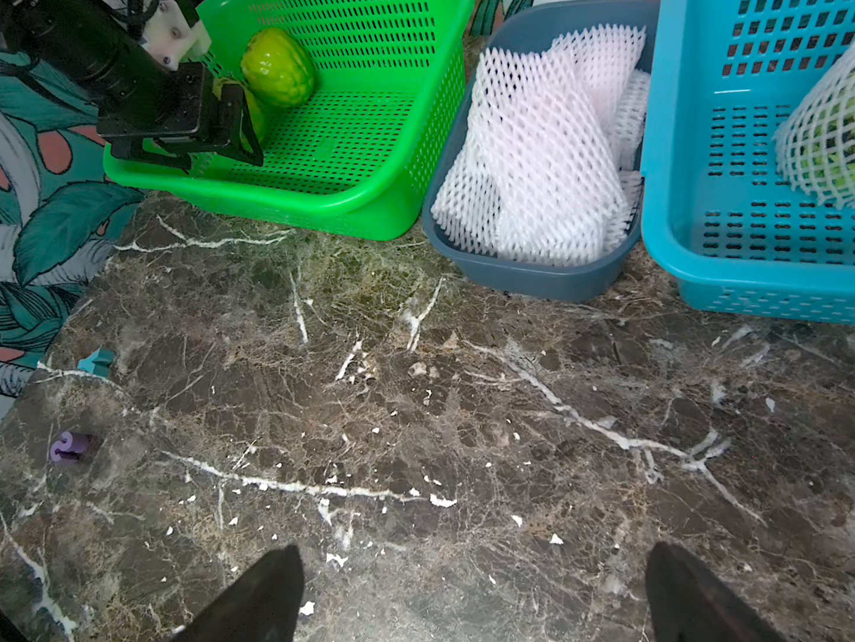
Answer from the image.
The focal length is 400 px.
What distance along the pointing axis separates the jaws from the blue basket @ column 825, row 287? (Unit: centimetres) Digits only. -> 10.8
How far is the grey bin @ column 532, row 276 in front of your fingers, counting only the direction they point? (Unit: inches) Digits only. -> 8.3
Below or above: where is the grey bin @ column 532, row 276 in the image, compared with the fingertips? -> Above.
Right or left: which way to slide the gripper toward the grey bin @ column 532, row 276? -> right
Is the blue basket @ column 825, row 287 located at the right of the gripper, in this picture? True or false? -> True.
